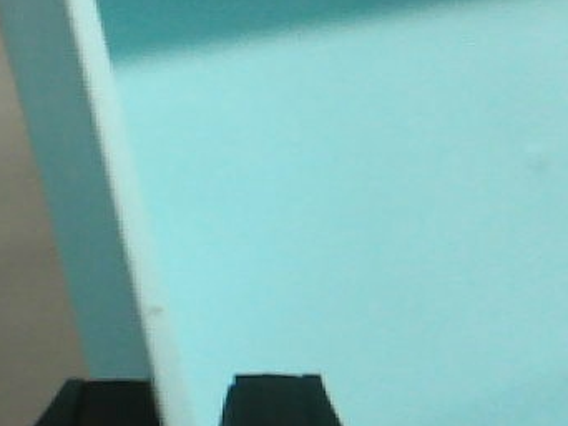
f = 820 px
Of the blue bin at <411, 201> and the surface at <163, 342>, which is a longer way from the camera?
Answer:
The blue bin at <411, 201>.
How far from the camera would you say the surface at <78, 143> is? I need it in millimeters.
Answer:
Roughly 147 mm from the viewpoint.
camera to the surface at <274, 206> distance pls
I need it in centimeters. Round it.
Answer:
I'd estimate 23 cm.
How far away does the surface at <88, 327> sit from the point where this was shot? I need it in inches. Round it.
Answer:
It's roughly 8 in from the lens.
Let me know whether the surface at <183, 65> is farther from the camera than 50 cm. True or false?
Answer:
false
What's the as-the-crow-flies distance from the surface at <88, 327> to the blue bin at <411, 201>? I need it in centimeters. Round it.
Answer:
~10 cm
